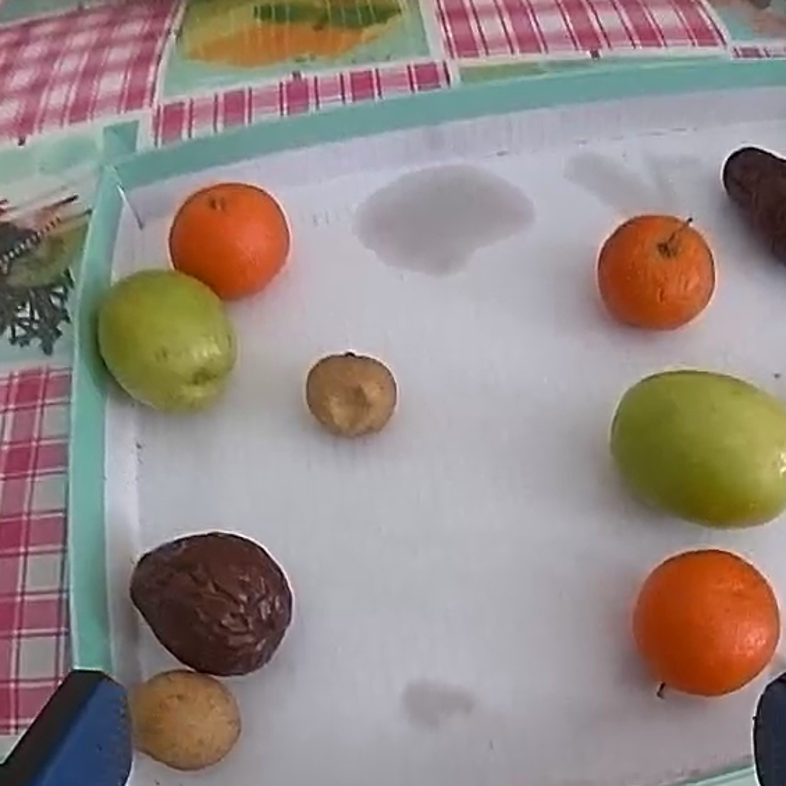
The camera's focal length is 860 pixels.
(1) Could a hand that only just wraps around the shallow white tray located at (459, 682) manage to wrap around the green fruit located at (707, 450)?
Solution: yes
(2) If the length of the green fruit located at (707, 450) is found by multiplying the length of the shallow white tray located at (459, 682) by some factor, would a factor smaller than 1 be wrong?
Solution: no
(3) Does dragging the green fruit located at (707, 450) leftward take it away from the middle of the image?
Solution: no
(4) In a selfie-style mirrored version of this photo, is the green fruit located at (707, 450) on the right side?
Solution: no
